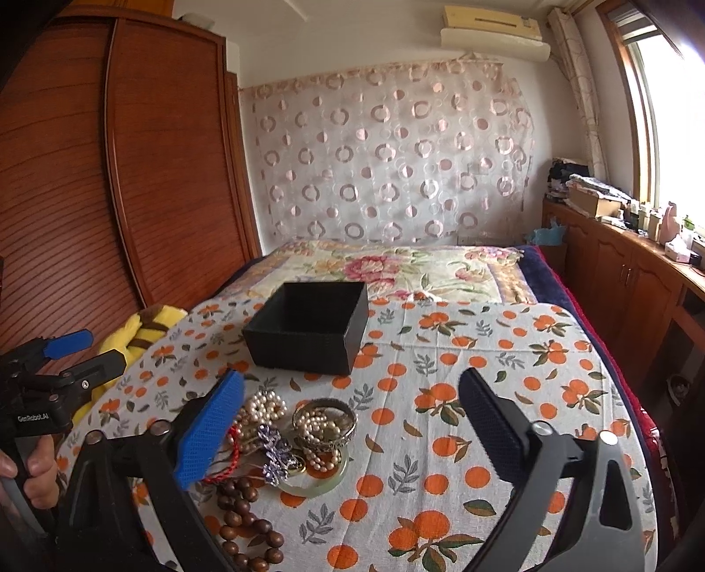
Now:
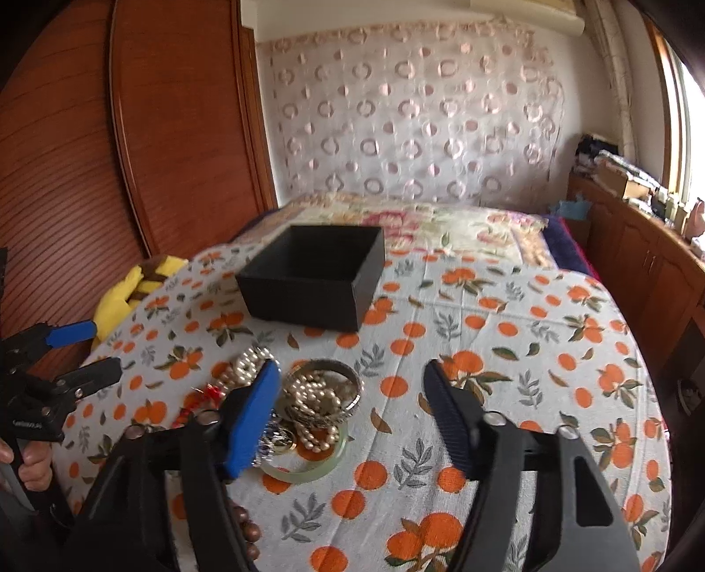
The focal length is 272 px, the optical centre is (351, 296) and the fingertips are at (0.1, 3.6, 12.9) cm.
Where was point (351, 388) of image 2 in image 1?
[348, 420]
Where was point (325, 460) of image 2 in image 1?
[331, 477]
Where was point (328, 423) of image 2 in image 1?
[332, 447]
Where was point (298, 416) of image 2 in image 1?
[307, 443]
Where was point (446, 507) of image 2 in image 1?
[433, 506]
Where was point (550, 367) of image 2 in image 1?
[516, 389]
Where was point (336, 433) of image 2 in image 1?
[339, 455]
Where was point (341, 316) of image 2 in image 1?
[335, 362]
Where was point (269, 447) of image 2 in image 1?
[285, 469]
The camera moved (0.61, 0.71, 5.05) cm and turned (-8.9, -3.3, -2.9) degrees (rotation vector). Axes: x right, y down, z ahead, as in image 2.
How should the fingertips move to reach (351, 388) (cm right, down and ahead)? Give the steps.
In image 1: (348, 420)
Lens distortion: too large to triangulate
Depth ~ 20.4 cm
Right of the camera ~ 0.0 cm
Down from the camera ~ 7.1 cm
Offset = (right, down, depth) - fingertips = (0.0, 7.1, 20.4) - (0.1, 3.6, 12.9) = (-0.1, 3.5, 7.5) cm
Between the fingers? no
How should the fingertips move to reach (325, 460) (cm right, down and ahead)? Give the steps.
In image 1: (331, 477)
Lens distortion: too large to triangulate
Depth ~ 15.6 cm
Right of the camera ~ -1.7 cm
Down from the camera ~ 10.8 cm
Offset = (right, down, depth) - fingertips = (-1.7, 10.8, 15.6) - (0.1, 3.6, 12.9) = (-1.8, 7.2, 2.7) cm
Between the fingers? no
